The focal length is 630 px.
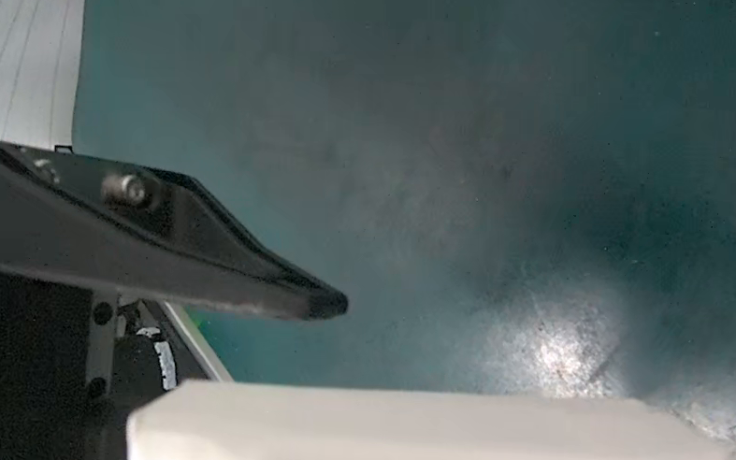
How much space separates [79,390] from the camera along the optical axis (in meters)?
0.15

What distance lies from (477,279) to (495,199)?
0.105ft

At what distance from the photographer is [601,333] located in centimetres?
22.3

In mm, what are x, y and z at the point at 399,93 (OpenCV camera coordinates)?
(16, -58, 303)

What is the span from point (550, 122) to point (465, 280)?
71 mm

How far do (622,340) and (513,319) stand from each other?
0.05m

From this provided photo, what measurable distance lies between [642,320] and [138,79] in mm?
442

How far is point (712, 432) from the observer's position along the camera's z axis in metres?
0.19

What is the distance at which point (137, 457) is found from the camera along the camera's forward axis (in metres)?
0.07

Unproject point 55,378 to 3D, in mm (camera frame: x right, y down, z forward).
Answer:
(-69, 32, 142)

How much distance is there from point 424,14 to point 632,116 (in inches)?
4.42

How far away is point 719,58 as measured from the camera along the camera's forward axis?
0.20m

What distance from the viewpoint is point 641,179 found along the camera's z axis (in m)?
0.21

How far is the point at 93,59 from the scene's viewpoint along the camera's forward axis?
596mm

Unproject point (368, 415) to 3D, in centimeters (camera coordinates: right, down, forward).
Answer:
(0.0, 2.1, 7.5)

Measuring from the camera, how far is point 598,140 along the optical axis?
0.23 metres

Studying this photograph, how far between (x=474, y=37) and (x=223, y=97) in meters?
0.21

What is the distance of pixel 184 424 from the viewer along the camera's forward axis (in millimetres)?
74
